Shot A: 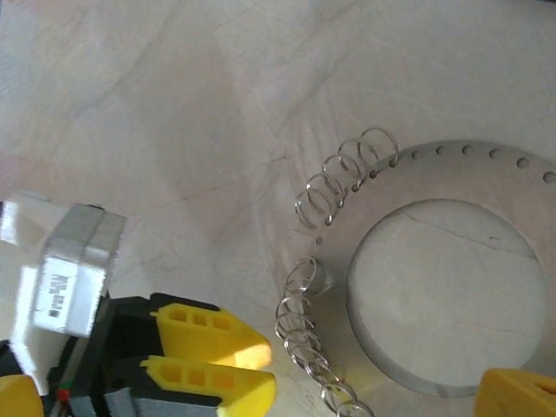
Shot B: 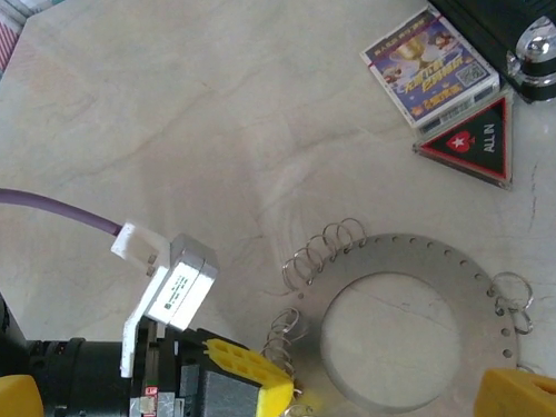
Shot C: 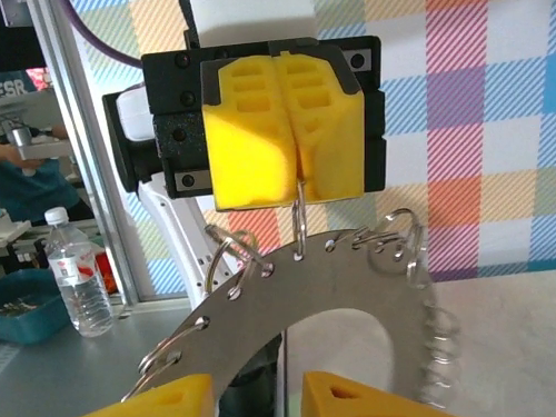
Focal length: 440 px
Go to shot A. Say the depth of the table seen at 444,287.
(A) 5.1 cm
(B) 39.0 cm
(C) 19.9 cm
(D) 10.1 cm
C
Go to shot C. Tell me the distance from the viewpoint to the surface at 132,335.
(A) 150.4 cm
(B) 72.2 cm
B
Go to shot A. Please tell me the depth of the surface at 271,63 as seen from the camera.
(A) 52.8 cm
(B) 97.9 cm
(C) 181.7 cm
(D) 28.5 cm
D
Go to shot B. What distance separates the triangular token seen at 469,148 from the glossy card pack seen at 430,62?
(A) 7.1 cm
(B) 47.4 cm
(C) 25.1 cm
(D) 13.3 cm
A
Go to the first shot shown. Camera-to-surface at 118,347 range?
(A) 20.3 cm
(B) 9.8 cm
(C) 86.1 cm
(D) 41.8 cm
A
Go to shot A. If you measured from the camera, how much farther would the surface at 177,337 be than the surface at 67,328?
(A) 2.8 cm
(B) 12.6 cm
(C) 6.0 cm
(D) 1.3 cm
C
